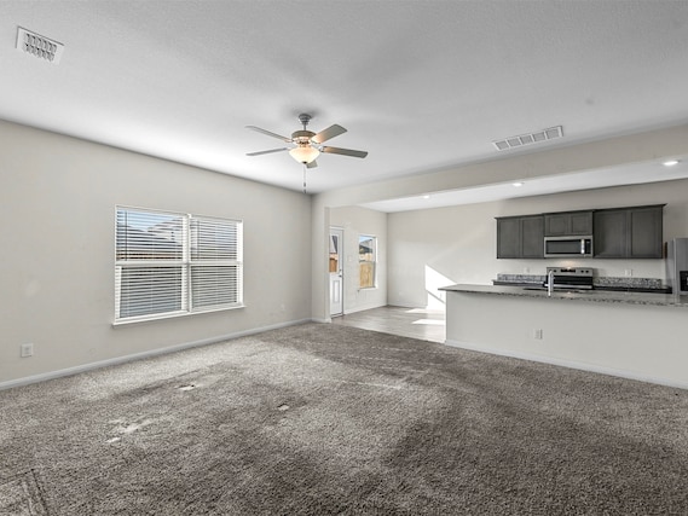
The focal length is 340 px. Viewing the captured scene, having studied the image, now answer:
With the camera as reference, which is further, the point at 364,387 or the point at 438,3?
the point at 364,387

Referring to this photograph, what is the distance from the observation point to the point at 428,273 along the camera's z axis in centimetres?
869

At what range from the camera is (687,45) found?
2.19m

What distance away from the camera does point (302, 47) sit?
2.20 m

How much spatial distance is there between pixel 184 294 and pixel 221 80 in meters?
3.26

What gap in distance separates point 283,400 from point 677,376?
3992 millimetres

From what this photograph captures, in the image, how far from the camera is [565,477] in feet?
6.56

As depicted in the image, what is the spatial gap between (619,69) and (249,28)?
260 centimetres

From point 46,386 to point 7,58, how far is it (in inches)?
117

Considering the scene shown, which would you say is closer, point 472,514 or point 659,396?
point 472,514

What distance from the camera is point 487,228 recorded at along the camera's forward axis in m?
7.72

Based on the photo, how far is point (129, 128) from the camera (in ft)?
11.5

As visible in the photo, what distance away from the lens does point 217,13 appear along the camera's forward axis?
1.89m

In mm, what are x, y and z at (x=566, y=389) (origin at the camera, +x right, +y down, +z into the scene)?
(2205, 1307, 3365)

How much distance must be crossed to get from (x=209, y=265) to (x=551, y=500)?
4795mm

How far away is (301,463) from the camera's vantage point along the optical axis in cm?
214

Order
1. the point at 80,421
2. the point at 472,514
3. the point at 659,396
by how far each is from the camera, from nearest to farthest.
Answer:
the point at 472,514
the point at 80,421
the point at 659,396

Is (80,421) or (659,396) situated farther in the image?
(659,396)

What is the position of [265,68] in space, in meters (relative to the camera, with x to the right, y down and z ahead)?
(-0.57, -1.37, 2.43)

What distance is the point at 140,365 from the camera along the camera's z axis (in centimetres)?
408

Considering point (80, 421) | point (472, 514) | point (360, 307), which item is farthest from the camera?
point (360, 307)

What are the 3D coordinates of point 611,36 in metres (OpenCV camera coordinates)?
(1.65, -1.37, 2.10)

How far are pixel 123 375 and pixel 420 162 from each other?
178 inches
